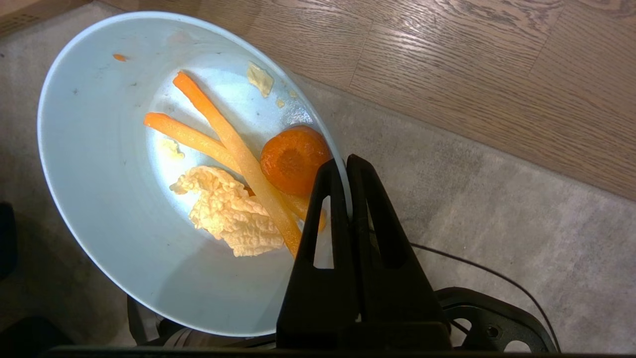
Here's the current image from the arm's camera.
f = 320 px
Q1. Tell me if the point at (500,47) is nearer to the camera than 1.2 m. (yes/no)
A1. Yes

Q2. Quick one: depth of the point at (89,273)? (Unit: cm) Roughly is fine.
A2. 91 cm

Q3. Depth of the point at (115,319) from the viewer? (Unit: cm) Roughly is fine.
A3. 94 cm

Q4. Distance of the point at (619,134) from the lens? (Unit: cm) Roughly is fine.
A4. 60 cm

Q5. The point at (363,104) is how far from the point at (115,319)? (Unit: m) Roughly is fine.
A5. 0.95 m

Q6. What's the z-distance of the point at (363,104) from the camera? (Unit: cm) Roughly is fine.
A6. 66 cm

